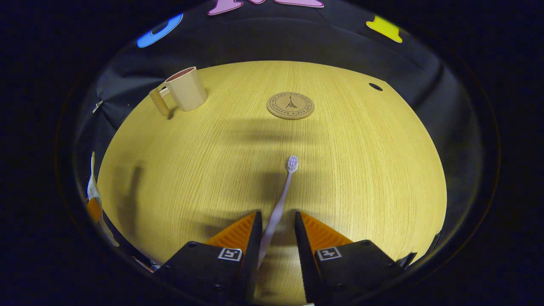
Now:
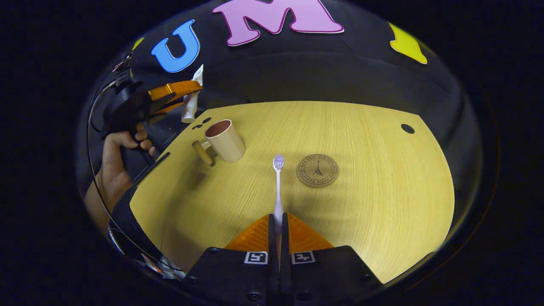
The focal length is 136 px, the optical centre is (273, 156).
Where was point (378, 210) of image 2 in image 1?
[366, 143]
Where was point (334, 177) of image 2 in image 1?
[310, 109]
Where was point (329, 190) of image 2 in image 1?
[307, 125]
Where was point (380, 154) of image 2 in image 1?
[353, 98]
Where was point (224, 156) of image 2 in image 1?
[183, 104]
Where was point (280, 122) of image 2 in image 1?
[246, 74]
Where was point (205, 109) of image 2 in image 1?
[167, 76]
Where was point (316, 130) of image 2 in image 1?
[284, 78]
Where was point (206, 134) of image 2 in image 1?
[169, 81]
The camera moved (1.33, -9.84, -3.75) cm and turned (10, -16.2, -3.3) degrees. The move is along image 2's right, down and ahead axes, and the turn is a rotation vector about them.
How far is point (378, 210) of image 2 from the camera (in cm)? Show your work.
In image 1: (366, 143)
Lens distortion: too large to triangulate
Depth by eye ≈ 17.8 cm
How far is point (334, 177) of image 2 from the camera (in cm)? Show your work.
In image 1: (310, 109)
Lens distortion: too large to triangulate
Depth by eye ≈ 25.3 cm
